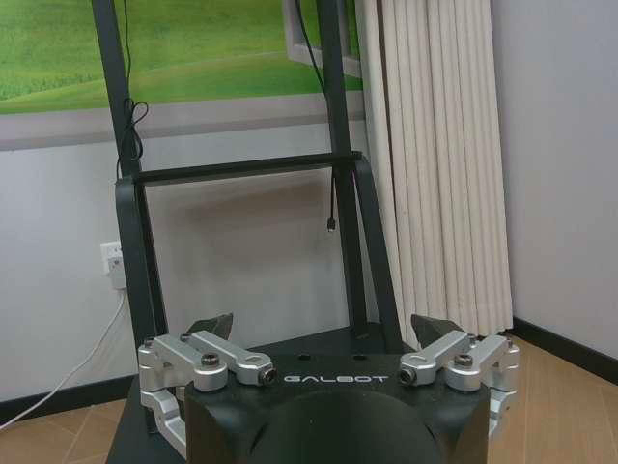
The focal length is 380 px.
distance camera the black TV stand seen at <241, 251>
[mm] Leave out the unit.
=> 1074
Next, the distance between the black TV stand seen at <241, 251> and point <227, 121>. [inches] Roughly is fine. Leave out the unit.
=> 14
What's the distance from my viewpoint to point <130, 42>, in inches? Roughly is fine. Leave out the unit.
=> 37
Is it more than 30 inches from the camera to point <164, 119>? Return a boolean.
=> true
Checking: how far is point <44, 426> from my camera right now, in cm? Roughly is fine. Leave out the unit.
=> 94
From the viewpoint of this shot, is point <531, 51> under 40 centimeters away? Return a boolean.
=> false
